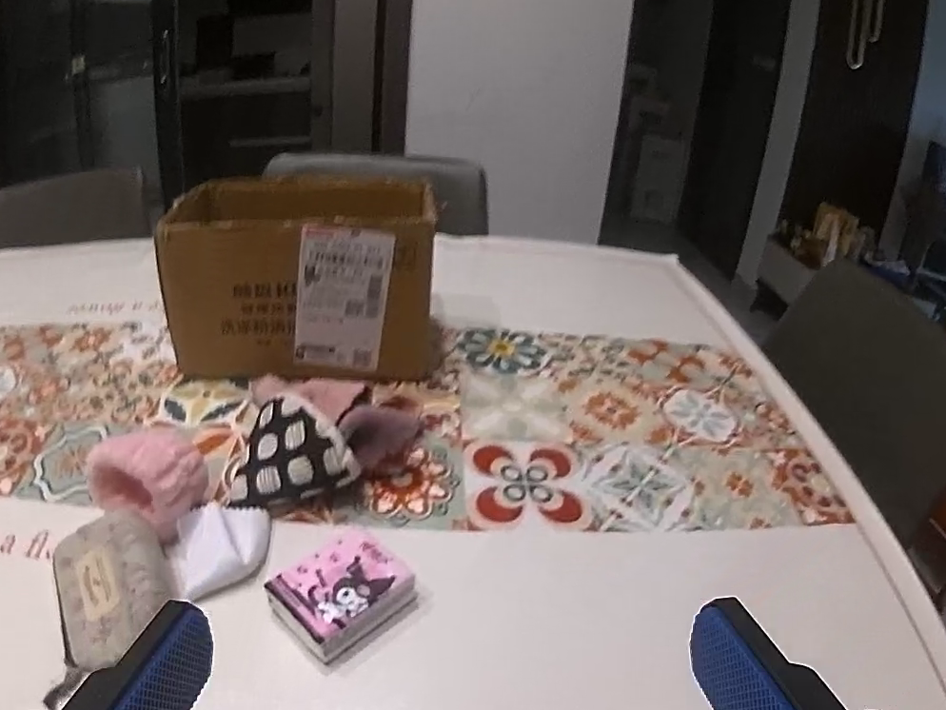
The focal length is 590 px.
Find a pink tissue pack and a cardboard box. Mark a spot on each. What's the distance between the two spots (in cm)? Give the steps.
Pink tissue pack: at (338, 594), depth ≈ 30.5 cm
Cardboard box: at (296, 276), depth ≈ 44.8 cm
Offset in the image plane ≈ 22.1 cm
Depth offset = 44.8 - 30.5 = 14.3 cm
Distance = sqrt(offset in the image plane^2 + depth offset^2) = sqrt(22.1^2 + 14.3^2) = 26.3 cm
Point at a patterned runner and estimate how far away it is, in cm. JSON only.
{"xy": [549, 431], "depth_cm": 47.9}
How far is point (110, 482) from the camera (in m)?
0.34
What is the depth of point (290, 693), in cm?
28.2
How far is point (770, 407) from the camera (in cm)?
53.3
